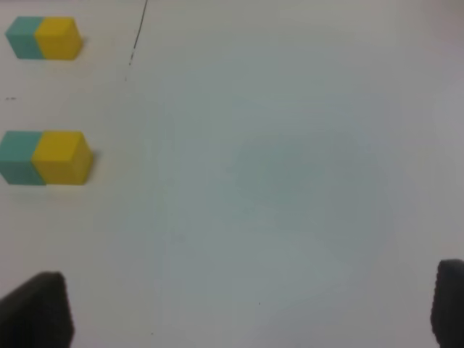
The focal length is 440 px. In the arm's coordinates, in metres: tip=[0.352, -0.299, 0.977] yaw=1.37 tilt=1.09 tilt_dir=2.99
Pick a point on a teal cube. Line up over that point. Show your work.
Teal cube: pixel (18, 145)
Where the gripper would land: below the picture
Offset right in the picture ≈ -0.233 m
Offset up in the picture ≈ 0.254 m
Picture right, in the arm's axes = (cos(yaw), sin(yaw)) = (cos(1.37), sin(1.37)) = (0.199, 0.980)
Picture up, in the arm's axes = (-sin(yaw), cos(yaw)) = (-0.980, 0.199)
Move = offset right × picture right + offset up × picture up = -0.233 × (0.199, 0.980) + 0.254 × (-0.980, 0.199) = (-0.295, -0.178) m
Goal = tip + move = (0.352, -0.299) + (-0.295, -0.178) = (0.057, -0.477) m
Distance to move = √((-0.295)² + (-0.178)²) = 0.345 m
Lined up already (within 0.02 m)? 0.345 ≥ 0.02, so no
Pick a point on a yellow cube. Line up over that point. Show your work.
Yellow cube: pixel (61, 157)
Where the gripper would land: below the picture
Offset right in the picture ≈ -0.186 m
Offset up in the picture ≈ 0.235 m
Picture right, in the arm's axes = (cos(yaw), sin(yaw)) = (cos(1.37), sin(1.37)) = (0.199, 0.980)
Picture up, in the arm's axes = (-sin(yaw), cos(yaw)) = (-0.980, 0.199)
Move = offset right × picture right + offset up × picture up = -0.186 × (0.199, 0.980) + 0.235 × (-0.980, 0.199) = (-0.267, -0.136) m
Goal = tip + move = (0.352, -0.299) + (-0.267, -0.136) = (0.085, -0.435) m
Distance to move = √((-0.267)² + (-0.136)²) = 0.300 m
Lined up already (within 0.02 m)? 0.300 ≥ 0.02, so no
